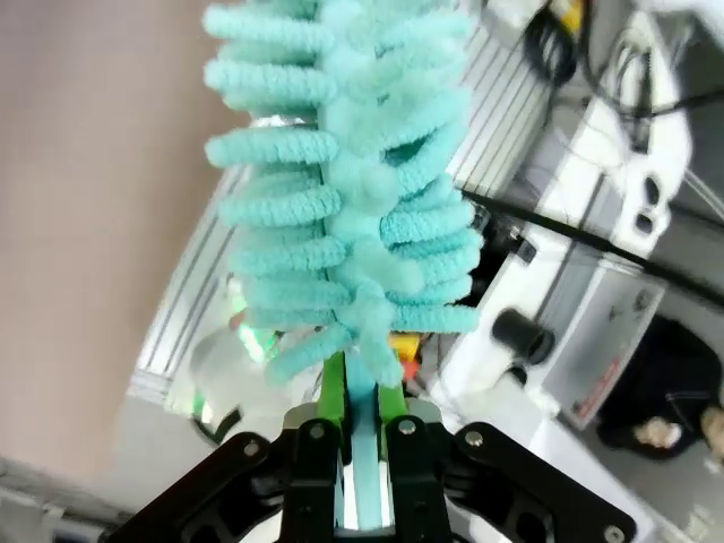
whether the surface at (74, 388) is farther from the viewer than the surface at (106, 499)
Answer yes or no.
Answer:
no
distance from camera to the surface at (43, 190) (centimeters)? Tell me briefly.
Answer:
Close to 31.0cm.
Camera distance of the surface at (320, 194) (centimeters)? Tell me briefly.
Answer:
It's roughly 9.3cm from the lens.
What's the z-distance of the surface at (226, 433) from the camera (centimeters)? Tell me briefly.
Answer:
Around 45.9cm.
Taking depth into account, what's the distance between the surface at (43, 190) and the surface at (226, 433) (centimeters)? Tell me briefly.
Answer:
Roughly 34.7cm in a straight line.
